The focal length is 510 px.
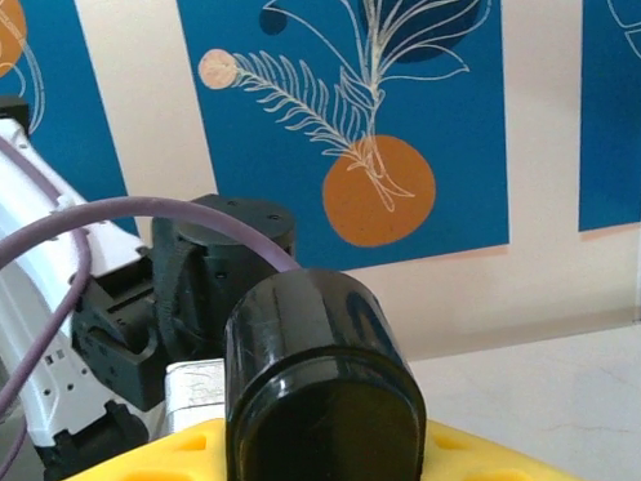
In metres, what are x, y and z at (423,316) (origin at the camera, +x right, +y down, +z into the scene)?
(0.162, 0.120, 0.791)

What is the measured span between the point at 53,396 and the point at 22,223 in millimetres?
175

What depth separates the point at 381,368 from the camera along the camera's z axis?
62 mm

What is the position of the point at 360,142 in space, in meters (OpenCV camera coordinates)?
(0.055, -0.134, 0.704)

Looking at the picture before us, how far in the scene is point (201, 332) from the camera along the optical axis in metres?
0.23

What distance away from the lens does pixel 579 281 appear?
2.607ft

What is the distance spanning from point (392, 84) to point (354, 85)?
0.05 m

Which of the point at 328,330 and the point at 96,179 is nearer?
the point at 328,330

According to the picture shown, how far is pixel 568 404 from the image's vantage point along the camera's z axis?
0.59m

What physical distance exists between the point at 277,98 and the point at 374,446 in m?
0.65

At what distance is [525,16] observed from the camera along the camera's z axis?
67.3 cm

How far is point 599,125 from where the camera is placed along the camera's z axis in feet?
2.37

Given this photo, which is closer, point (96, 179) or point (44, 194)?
point (44, 194)

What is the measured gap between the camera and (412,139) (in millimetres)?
709

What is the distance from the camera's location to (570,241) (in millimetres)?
773

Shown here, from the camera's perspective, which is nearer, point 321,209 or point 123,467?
point 123,467

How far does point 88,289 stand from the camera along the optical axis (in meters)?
0.29

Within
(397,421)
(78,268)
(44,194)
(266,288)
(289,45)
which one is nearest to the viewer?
(397,421)

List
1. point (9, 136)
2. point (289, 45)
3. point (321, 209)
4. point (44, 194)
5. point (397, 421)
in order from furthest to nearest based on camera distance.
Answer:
point (321, 209) > point (289, 45) > point (9, 136) > point (44, 194) > point (397, 421)

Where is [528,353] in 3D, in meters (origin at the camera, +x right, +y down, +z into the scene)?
(0.292, 0.160, 0.706)

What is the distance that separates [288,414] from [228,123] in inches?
25.94

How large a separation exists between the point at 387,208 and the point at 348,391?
684 millimetres
